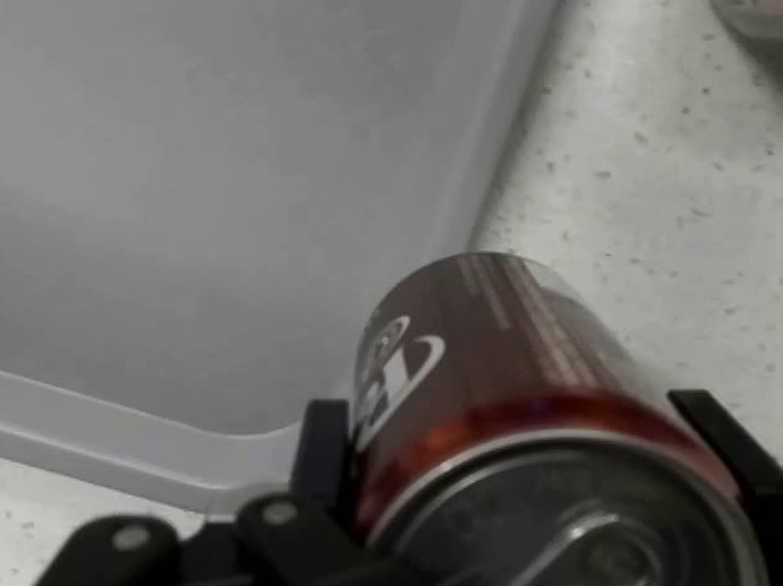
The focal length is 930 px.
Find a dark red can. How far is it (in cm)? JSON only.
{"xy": [546, 492], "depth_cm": 13.0}
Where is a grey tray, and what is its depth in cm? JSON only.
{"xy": [38, 209], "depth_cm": 27.1}
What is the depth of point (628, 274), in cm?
27.2
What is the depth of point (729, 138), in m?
0.26
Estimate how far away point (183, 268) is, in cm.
27.5
